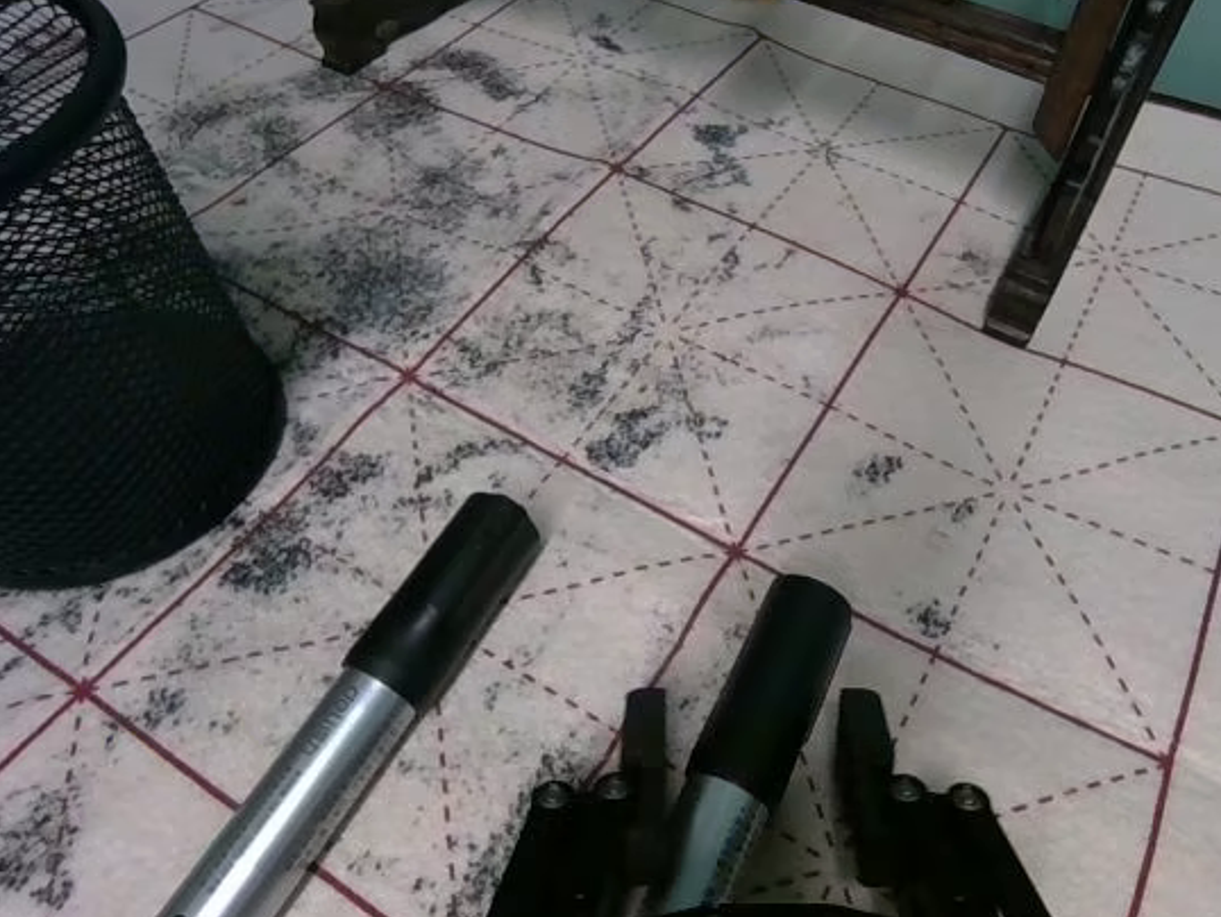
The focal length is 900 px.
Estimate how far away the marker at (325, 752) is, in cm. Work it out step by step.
Real size ≈ 1.7 cm
Opposite edges: (298, 733), (369, 785)
Apparent size = √((369 − 298)² + (785 − 733)²) = 88 px
Distance from the camera = focal length × real size ÷ apparent size = 900 × 1.7 ÷ 88 = 17.4 cm
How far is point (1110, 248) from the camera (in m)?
0.28
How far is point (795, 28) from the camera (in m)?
0.35
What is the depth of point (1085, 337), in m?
0.25
